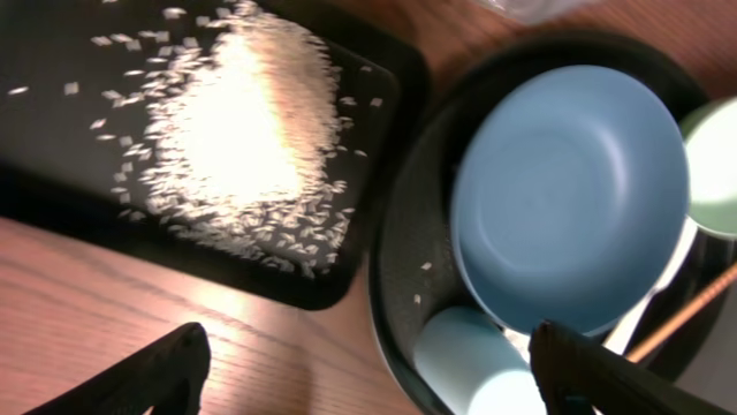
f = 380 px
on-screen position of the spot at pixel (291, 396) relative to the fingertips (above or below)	below
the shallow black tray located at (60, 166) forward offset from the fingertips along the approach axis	15.4 cm
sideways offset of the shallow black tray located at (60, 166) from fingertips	19.9 cm to the left
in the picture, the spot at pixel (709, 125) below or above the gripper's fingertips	above
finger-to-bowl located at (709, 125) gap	36.2 cm
